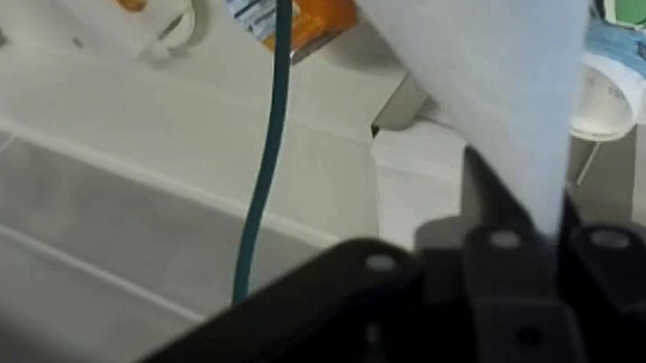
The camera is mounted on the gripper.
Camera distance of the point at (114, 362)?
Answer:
Around 704 millimetres.
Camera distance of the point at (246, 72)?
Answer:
Around 804 millimetres.
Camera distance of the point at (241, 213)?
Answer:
Around 777 millimetres.
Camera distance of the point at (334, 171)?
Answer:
Around 778 millimetres.
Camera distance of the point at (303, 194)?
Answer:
Around 771 millimetres.
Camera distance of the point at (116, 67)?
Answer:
Around 935 millimetres.
